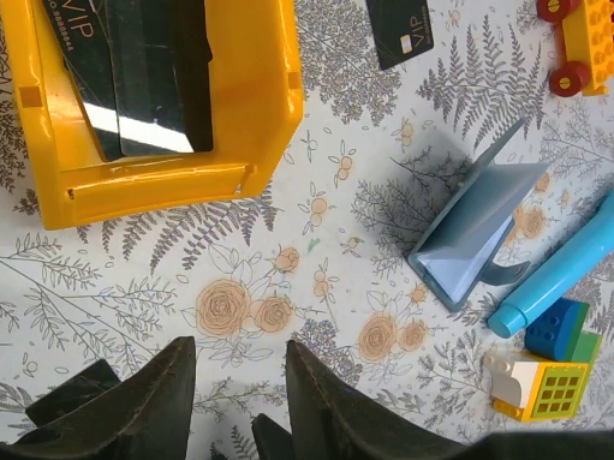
The side offset from the fingertips to the floral cloth @ (x=13, y=300) works out to 12.4 cm to the left.
For alignment with the open card holder @ (x=470, y=228), the direction of travel is right.
With respect to the gripper tips, the lateral displacement of the yellow bin @ (x=158, y=180) is 4.1 cm to the left.
To reach the blue tube toy @ (x=578, y=258), the hand has to go right.
